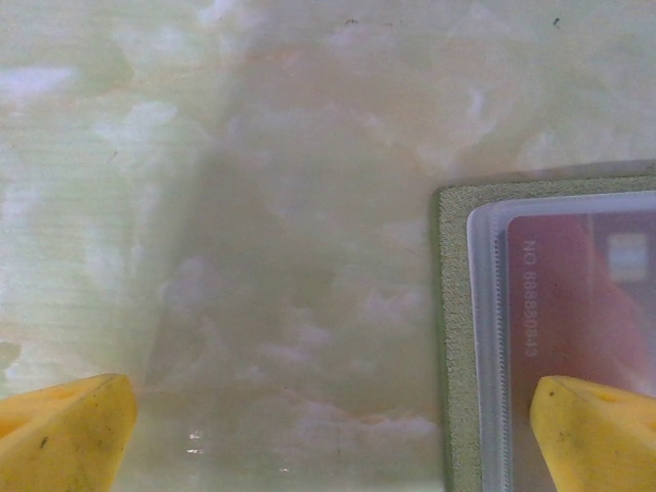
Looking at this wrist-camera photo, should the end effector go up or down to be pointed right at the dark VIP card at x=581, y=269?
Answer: up
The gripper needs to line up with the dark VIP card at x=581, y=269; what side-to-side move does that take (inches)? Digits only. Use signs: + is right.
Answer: 2.3
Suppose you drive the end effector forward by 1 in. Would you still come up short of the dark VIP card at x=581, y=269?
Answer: no
